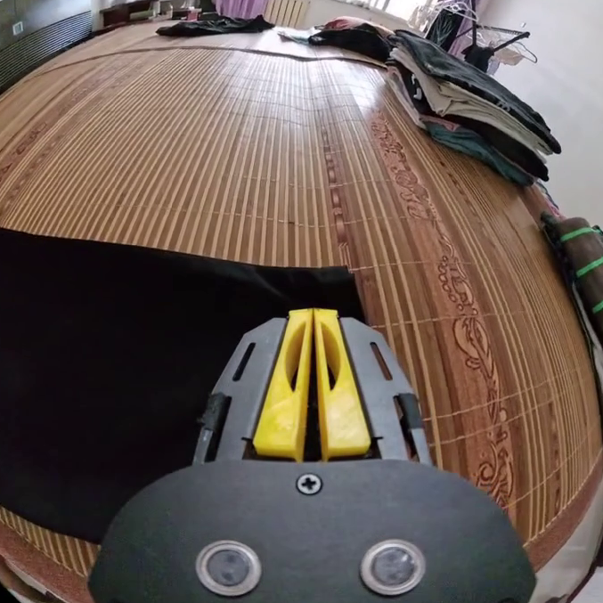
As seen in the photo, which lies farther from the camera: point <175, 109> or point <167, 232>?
Point <175, 109>
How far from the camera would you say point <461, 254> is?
10.5 inches
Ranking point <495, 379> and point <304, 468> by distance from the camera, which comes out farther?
Point <495, 379>
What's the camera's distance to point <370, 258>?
9.8 inches
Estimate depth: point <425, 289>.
9.2 inches
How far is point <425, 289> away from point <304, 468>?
9.0 inches
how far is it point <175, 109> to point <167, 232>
12.5 inches
